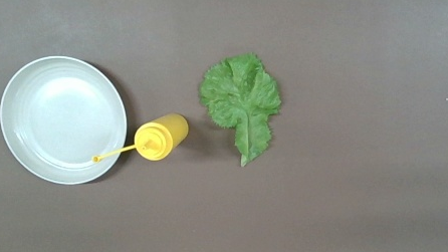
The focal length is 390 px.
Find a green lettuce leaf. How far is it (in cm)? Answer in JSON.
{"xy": [244, 101], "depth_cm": 59.4}
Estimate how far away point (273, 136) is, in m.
0.621
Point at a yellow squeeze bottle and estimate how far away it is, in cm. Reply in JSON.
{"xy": [160, 136], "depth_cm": 47.4}
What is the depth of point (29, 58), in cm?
60.5
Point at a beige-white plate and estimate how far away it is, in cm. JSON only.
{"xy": [62, 118], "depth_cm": 61.7}
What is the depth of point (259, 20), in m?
0.587
